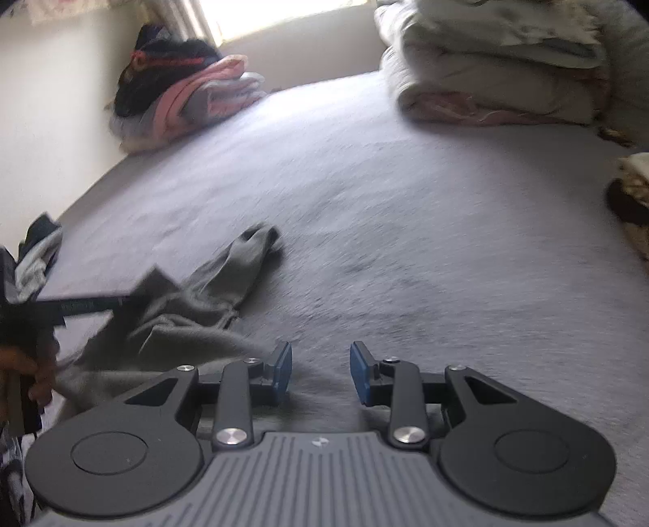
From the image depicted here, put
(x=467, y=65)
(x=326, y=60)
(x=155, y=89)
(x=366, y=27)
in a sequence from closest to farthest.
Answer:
(x=467, y=65) → (x=155, y=89) → (x=366, y=27) → (x=326, y=60)

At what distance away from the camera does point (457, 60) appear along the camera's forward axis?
408 millimetres

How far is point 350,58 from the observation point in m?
1.892

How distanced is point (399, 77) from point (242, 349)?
0.663m

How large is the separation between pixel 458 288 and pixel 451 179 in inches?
7.40

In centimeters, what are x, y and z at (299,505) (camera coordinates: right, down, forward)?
(-0.4, 3.8, 3.9)

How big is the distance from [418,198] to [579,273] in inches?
8.06

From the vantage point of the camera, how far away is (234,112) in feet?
3.894

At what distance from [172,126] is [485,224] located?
48.96 inches

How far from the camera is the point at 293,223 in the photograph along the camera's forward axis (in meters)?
0.372

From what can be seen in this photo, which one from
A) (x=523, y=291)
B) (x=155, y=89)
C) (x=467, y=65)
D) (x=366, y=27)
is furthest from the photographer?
(x=366, y=27)

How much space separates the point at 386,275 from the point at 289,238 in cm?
13.4

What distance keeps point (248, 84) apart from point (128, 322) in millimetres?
1403

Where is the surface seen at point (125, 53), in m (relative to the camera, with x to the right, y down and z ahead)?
(-1.616, -1.836, 1.580)

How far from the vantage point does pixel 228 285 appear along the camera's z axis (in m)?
0.291

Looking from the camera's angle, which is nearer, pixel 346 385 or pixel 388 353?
pixel 346 385

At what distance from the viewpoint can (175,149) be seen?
3.308 ft

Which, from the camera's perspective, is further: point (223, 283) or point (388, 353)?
point (223, 283)

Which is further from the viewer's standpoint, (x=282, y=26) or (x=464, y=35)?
(x=282, y=26)

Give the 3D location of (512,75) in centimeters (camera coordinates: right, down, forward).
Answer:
(36.8, -38.3, 39.5)

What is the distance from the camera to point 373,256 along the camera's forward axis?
0.290 m

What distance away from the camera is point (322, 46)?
1870 millimetres

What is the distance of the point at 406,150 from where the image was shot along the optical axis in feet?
1.465
